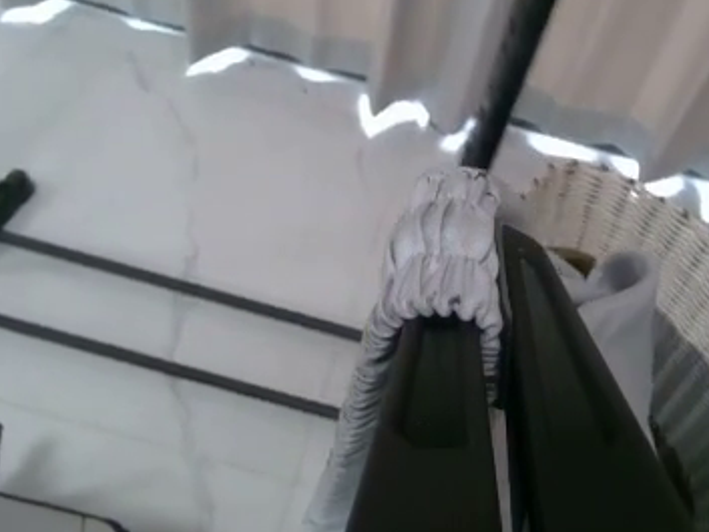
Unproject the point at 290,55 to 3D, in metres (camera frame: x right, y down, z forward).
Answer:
(-0.142, -0.477, 1.490)

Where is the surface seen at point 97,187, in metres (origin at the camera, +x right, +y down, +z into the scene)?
(-0.464, -0.143, 1.236)

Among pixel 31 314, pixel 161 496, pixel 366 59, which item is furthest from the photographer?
pixel 366 59

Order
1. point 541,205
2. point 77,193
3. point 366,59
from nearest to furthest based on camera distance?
point 541,205 < point 77,193 < point 366,59

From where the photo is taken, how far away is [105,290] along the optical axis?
1.095 m

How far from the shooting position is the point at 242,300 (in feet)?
3.618

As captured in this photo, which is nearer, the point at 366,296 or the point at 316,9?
the point at 366,296

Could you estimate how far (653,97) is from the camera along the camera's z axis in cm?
130.7

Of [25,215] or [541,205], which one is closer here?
[541,205]

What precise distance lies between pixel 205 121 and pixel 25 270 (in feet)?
1.521

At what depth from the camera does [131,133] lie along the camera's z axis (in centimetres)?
132.9

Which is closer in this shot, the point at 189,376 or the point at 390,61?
the point at 189,376

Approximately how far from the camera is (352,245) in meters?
1.218

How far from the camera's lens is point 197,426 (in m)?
0.968

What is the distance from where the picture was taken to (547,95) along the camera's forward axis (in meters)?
1.378

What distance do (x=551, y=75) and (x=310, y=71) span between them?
1.765 feet

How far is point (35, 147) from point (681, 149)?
1.300m

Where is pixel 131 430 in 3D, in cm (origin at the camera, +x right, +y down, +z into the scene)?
(-31.2, 23.3, 95.5)

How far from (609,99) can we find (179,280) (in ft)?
3.096

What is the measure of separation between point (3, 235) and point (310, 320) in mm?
519

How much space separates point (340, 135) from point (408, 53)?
0.223 meters

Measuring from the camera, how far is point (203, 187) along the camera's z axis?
4.152 feet

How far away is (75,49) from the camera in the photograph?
146.1 centimetres
